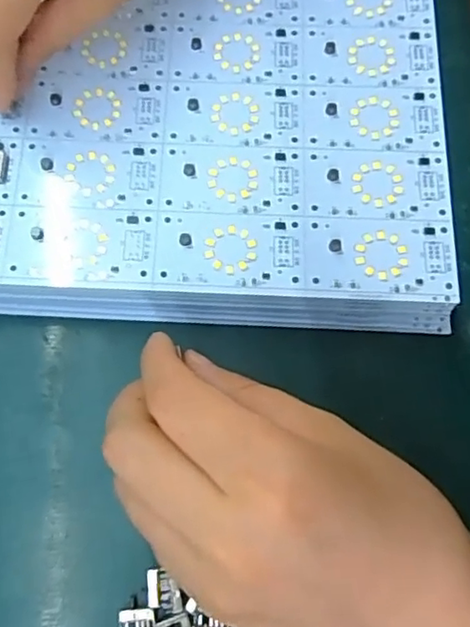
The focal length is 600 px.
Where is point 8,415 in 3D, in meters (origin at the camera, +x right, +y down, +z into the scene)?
(-0.096, 0.043, 0.251)

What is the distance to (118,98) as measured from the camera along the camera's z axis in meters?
0.260

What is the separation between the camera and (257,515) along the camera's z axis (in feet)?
0.499

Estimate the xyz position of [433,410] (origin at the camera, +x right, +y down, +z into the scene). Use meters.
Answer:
(0.082, 0.040, 0.257)

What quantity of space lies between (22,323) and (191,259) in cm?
8.3

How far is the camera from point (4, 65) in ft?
0.731

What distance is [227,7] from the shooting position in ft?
0.908

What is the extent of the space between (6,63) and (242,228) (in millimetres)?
111

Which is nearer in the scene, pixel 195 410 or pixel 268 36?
pixel 195 410

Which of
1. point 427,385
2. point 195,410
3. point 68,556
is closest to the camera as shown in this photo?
point 195,410

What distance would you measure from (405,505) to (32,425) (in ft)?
0.503

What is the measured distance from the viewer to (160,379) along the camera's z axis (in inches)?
6.98

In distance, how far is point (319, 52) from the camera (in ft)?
0.893

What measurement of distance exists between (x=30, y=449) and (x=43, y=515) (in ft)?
0.089

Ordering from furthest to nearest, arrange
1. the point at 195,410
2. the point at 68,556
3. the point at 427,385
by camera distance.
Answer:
the point at 427,385
the point at 68,556
the point at 195,410

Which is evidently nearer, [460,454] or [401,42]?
[460,454]

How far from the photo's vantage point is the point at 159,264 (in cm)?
23.9

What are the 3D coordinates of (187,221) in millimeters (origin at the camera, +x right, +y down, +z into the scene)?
(-20, -38, 246)

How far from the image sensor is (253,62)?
0.269m

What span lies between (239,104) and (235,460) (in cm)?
16.8

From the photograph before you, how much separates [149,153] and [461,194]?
149 mm

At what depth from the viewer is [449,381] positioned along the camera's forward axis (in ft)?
0.861
